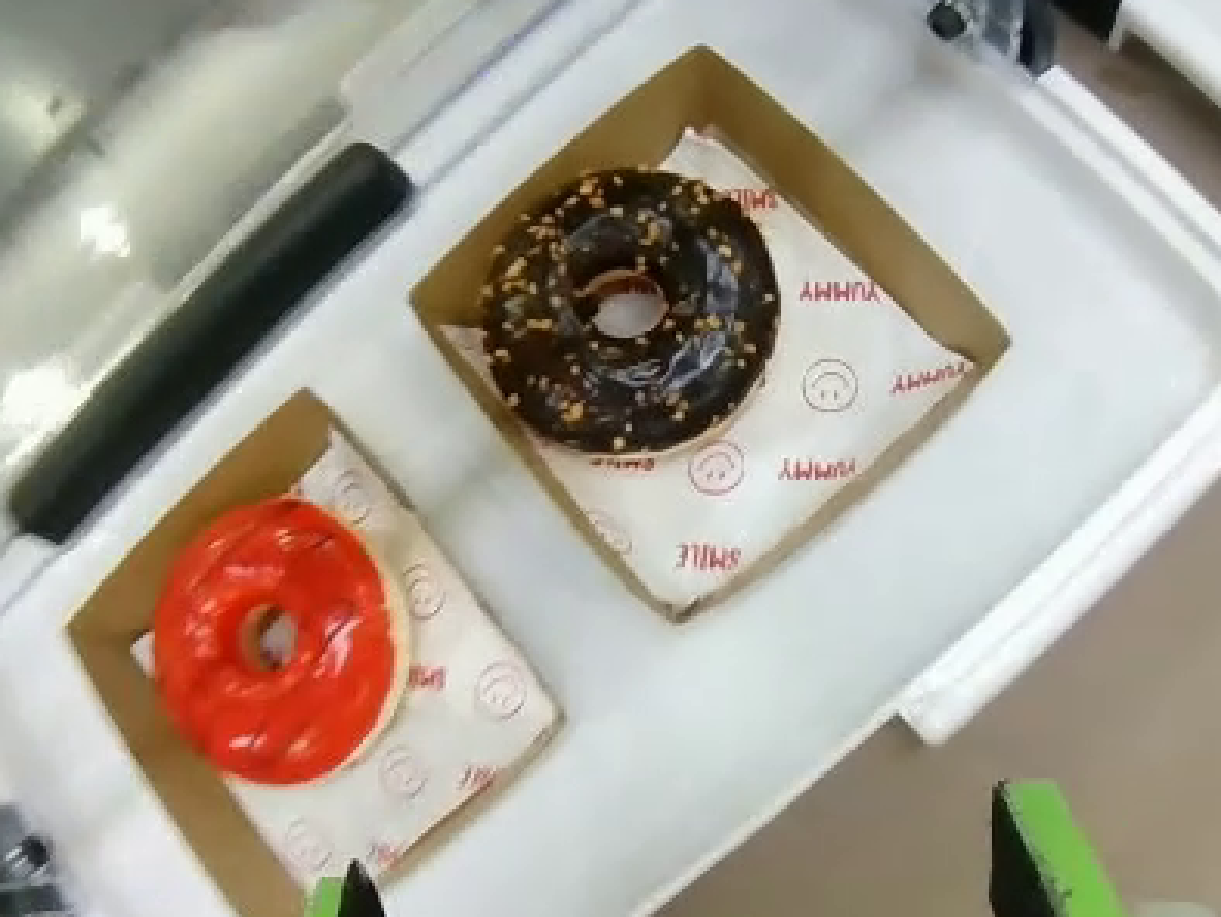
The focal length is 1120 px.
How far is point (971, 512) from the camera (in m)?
0.323
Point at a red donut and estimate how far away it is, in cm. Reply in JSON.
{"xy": [283, 664], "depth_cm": 34.1}
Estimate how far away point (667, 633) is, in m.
0.340
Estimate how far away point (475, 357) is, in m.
0.351
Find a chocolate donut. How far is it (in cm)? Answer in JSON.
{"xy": [593, 388], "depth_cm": 33.1}
